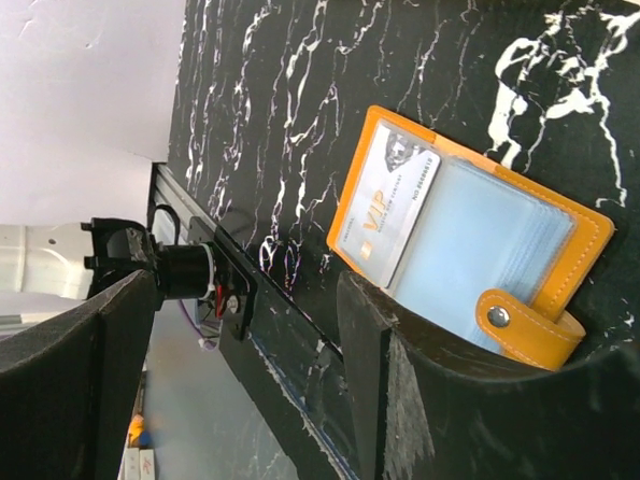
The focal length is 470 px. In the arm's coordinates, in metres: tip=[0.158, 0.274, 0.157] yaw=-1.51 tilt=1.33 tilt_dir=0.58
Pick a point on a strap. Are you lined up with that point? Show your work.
Strap: pixel (537, 340)
Where the gripper would land, going straight down: (509, 280)
Error right in the picture: about 0.016 m
Error up in the picture: about -0.024 m
Picture right, in the arm's axes = (cos(yaw), sin(yaw)) = (cos(-1.51), sin(-1.51)) = (0.061, -0.998)
Picture up, in the arm's axes = (-sin(yaw), cos(yaw)) = (0.998, 0.061)
Move = error right * picture right + error up * picture up = 0.016 * (0.061, -0.998) + (-0.024) * (0.998, 0.061) = (-0.023, -0.017) m
Goal = tip + move = (0.158, 0.274) + (-0.023, -0.017) = (0.135, 0.257) m
Distance to move = sqrt((-0.023)^2 + (-0.017)^2) = 0.029 m
Lined up (within 0.02 m)? 0.029 >= 0.02, so no
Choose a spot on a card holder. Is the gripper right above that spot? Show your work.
Card holder: pixel (455, 233)
Where the gripper would land, going straight down: (509, 280)
Error right in the picture: about -0.027 m
Error up in the picture: about 0.025 m
Picture right, in the arm's axes = (cos(yaw), sin(yaw)) = (cos(-1.51), sin(-1.51)) = (0.061, -0.998)
Picture up, in the arm's axes = (-sin(yaw), cos(yaw)) = (0.998, 0.061)
Move = error right * picture right + error up * picture up = -0.027 * (0.061, -0.998) + 0.025 * (0.998, 0.061) = (0.023, 0.028) m
Goal = tip + move = (0.158, 0.274) + (0.023, 0.028) = (0.181, 0.302) m
Distance to move = sqrt(0.023^2 + 0.028^2) = 0.036 m
Lined up (within 0.02 m)? 0.036 >= 0.02, so no
